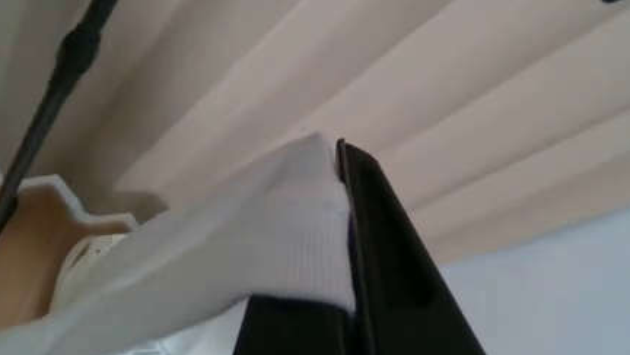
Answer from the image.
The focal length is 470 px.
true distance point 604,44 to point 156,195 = 1002 millimetres
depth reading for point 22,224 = 1135 millimetres
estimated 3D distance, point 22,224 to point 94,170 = 214 millimetres
